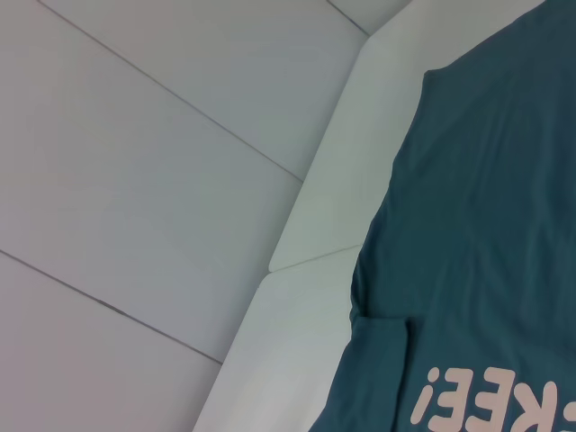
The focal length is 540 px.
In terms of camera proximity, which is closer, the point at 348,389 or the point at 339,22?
the point at 348,389

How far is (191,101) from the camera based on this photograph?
1031 millimetres

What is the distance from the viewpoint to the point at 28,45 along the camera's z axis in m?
0.907

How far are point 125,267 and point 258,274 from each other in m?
0.244

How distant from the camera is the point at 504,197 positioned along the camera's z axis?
0.519 m

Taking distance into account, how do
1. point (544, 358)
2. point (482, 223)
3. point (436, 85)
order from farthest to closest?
1. point (436, 85)
2. point (482, 223)
3. point (544, 358)

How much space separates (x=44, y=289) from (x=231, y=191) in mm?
363

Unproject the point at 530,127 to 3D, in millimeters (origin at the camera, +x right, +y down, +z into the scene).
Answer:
(235, -91, 544)

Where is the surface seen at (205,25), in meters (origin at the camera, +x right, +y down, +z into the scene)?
(-0.170, -0.378, 1.070)

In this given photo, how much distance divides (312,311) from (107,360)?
37.9 cm

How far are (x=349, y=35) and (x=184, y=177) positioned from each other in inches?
20.51

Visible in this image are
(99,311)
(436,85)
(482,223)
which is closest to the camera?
(482,223)

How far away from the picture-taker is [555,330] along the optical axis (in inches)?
15.47

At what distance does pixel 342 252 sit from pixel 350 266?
4.7cm

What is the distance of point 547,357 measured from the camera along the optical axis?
387 mm

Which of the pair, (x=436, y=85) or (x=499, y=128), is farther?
(x=436, y=85)

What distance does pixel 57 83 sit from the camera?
92.2 cm

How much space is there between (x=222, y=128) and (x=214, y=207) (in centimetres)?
15.8

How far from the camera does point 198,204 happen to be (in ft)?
3.295

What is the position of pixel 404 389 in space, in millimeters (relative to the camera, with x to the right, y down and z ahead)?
(101, 154, 497)

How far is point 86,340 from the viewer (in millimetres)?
885

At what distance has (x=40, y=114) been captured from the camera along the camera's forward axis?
2.954ft

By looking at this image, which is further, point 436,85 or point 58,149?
point 58,149
